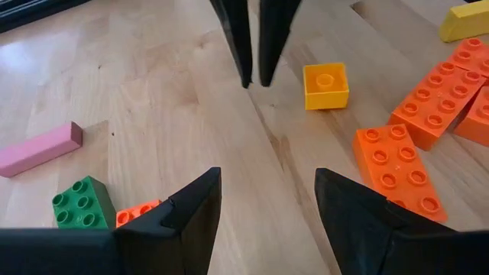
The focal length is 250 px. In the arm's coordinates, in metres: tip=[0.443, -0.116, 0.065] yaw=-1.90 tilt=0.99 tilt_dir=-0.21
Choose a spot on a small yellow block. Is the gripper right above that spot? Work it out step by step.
Small yellow block: pixel (326, 91)
Where the gripper would land: (280, 227)
Gap right in the image: about 0.044 m
Gap up in the image: about 0.093 m
Image right, in the arm's axes = (cos(yaw), sin(yaw)) = (cos(-1.90), sin(-1.90)) = (-0.323, -0.946)
Image up, in the arm's axes = (-sin(yaw), cos(yaw)) = (0.946, -0.323)
Move = gap right * image right + gap up * image up = 0.044 * (-0.323, -0.946) + 0.093 * (0.946, -0.323) = (0.074, -0.072) m
Goal = tip + move = (0.443, -0.116) + (0.074, -0.072) = (0.517, -0.188) m
Length of the move = sqrt(0.074^2 + (-0.072)^2) = 0.103 m
Lined up (within 0.02 m)? 0.103 >= 0.02, so no
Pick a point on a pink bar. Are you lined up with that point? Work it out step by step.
Pink bar: pixel (26, 155)
Where the gripper would land: (280, 227)
Gap right in the image: about -0.225 m
Gap up in the image: about 0.071 m
Image right, in the arm's axes = (cos(yaw), sin(yaw)) = (cos(-1.90), sin(-1.90)) = (-0.323, -0.946)
Image up, in the arm's axes = (-sin(yaw), cos(yaw)) = (0.946, -0.323)
Move = gap right * image right + gap up * image up = -0.225 * (-0.323, -0.946) + 0.071 * (0.946, -0.323) = (0.140, 0.190) m
Goal = tip + move = (0.443, -0.116) + (0.140, 0.190) = (0.583, 0.074) m
Length of the move = sqrt(0.140^2 + 0.190^2) = 0.236 m
Lined up (within 0.02 m)? 0.236 >= 0.02, so no
